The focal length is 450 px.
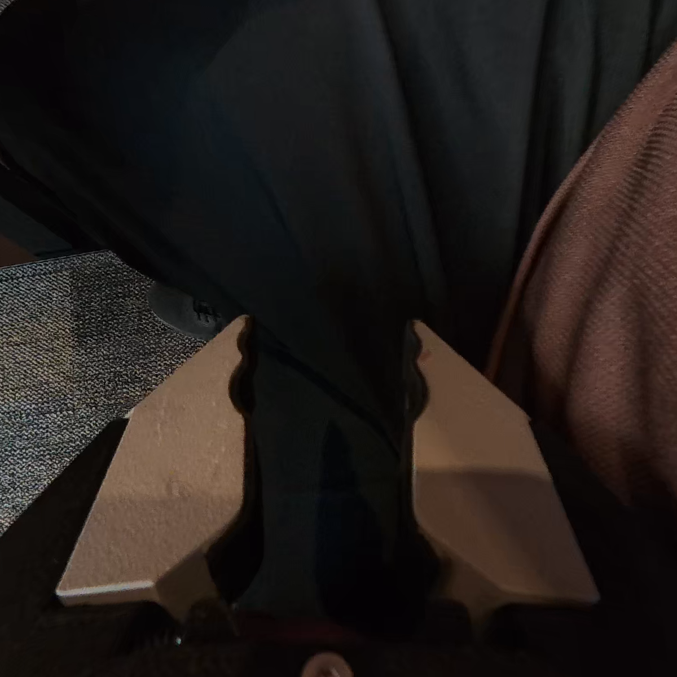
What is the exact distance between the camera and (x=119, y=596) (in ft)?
0.195

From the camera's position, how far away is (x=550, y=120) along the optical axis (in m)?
0.167

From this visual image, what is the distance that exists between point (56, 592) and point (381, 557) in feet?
0.377

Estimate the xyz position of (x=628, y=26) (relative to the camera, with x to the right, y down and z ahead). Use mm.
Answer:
(102, -109, 169)

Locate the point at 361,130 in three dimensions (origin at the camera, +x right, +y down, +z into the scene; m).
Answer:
(0.008, -0.075, 0.170)

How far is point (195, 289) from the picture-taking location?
0.684ft

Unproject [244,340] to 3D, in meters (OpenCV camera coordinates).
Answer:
(-0.025, 0.001, 0.119)

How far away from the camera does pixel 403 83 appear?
170 millimetres

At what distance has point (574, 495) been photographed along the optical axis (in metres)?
0.075

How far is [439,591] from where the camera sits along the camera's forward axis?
68 millimetres

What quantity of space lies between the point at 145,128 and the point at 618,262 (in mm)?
181

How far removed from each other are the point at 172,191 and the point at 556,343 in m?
0.157

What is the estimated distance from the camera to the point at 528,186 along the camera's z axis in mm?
163

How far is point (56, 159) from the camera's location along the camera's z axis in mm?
214

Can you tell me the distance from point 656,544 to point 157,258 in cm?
21.2

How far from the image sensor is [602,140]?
0.490ft
